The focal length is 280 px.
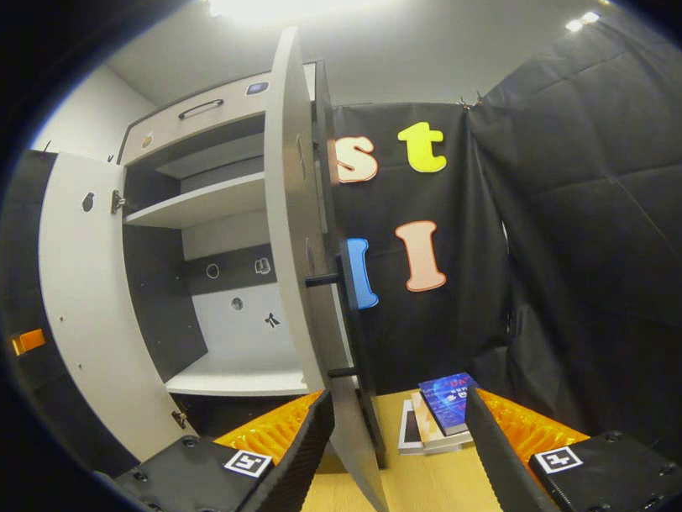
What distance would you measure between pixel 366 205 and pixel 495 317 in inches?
27.88

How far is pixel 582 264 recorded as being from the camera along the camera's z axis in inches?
19.92

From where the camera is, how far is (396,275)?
978 millimetres

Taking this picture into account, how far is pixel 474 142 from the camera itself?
3.170ft

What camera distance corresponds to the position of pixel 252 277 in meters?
0.753

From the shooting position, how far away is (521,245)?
0.780 meters

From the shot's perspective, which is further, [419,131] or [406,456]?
[419,131]

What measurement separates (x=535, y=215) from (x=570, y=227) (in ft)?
0.550

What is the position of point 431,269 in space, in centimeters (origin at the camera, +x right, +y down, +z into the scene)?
(34.1, 5.6, 97.9)

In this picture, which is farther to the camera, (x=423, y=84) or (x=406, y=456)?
(x=423, y=84)

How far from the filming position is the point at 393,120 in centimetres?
101.5

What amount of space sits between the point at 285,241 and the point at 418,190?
0.918 m

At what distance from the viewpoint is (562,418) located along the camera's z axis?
1.759 feet

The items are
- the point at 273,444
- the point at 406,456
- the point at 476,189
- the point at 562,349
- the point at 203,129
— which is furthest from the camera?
the point at 476,189

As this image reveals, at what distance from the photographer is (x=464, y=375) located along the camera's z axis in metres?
0.716

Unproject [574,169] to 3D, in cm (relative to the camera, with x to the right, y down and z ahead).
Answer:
(57.7, -28.2, 47.1)

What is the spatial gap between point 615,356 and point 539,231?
0.507 m

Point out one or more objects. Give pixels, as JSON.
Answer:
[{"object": "wooden floor", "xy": [414, 501]}]
